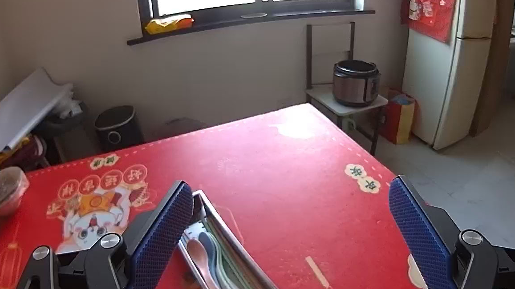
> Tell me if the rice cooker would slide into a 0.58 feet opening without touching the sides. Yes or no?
no
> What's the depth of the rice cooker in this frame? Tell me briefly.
About 4.8 feet.
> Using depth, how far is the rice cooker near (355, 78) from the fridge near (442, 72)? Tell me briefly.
Just about 2.3 feet.
